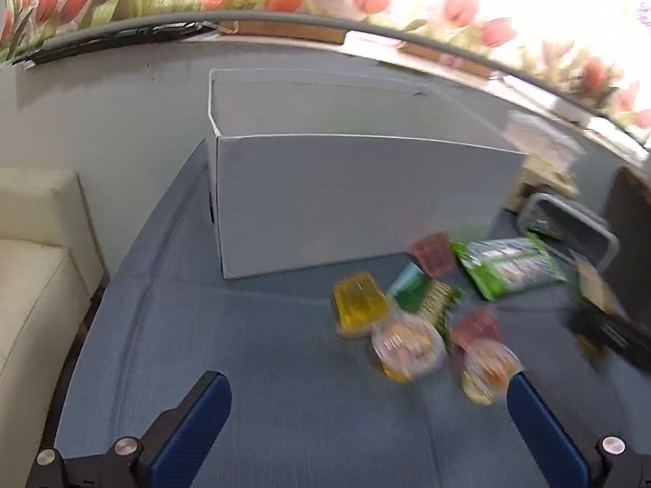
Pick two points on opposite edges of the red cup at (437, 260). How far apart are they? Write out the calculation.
True size ≈ 4.1 cm
Opposite edges: (424, 236), (445, 274)
Size in the image = sqrt((445 - 424)^2 + (274 - 236)^2) = 43 px
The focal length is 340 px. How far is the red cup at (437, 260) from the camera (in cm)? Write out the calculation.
Depth = focal length * true size / size in the image = 340 * 4.1 / 43 = 32.4 cm
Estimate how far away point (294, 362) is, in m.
0.216
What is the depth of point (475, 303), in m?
0.300
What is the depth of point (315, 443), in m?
0.182
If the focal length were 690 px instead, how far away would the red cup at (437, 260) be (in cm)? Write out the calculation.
Depth = focal length * true size / size in the image = 690 * 4.1 / 43 = 65.8 cm
